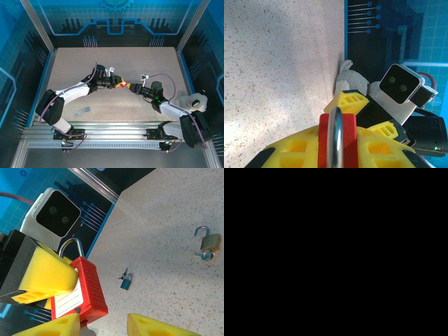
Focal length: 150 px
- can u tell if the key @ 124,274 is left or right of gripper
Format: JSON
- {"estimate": "right"}
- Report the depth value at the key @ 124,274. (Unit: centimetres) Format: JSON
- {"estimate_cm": 41.2}
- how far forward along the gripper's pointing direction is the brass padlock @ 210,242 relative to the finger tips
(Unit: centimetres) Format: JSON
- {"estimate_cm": 16.1}
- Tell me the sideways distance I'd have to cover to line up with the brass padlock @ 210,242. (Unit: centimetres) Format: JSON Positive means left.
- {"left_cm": -16.9}
